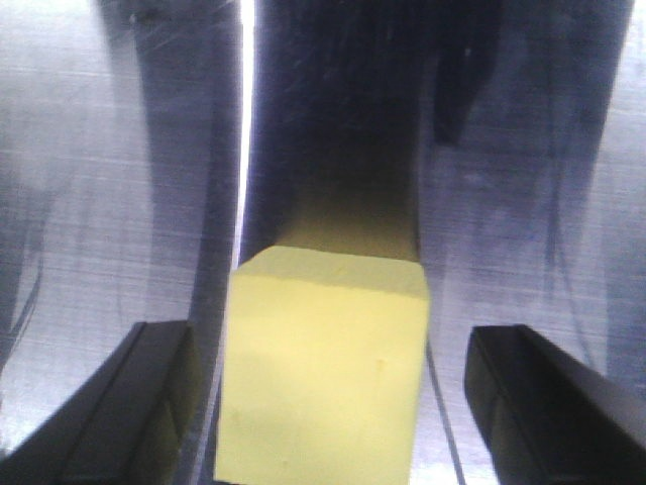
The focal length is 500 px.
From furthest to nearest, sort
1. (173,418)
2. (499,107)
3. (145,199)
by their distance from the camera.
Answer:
(145,199) → (499,107) → (173,418)

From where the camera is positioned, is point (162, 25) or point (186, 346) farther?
point (162, 25)

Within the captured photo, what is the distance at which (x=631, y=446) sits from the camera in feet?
0.24

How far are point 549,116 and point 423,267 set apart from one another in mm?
70

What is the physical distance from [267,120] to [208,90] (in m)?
0.03

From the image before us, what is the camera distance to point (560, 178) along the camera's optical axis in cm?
18.1

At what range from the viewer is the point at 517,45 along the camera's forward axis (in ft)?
0.58

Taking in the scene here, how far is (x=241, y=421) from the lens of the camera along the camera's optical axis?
145 millimetres

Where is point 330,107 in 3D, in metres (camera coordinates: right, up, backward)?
(0.003, 0.045, -0.188)

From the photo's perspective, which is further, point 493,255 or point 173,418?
point 493,255

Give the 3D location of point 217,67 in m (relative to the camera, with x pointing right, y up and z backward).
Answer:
(-0.040, 0.061, -0.191)

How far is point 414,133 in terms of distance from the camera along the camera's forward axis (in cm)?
18.6

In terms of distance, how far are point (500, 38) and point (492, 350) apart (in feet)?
0.40

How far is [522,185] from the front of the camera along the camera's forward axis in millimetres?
184

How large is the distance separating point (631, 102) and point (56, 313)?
0.777ft

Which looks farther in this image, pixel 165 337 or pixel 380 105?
pixel 380 105

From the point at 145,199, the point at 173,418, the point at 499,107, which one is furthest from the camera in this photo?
the point at 145,199

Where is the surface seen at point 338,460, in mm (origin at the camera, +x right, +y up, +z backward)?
(4, -66, -142)

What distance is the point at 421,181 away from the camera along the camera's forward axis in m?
0.19

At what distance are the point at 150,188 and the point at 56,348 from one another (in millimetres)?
82

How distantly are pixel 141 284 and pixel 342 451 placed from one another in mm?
111

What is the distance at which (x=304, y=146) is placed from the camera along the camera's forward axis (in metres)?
0.19

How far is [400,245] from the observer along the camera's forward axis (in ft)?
0.63
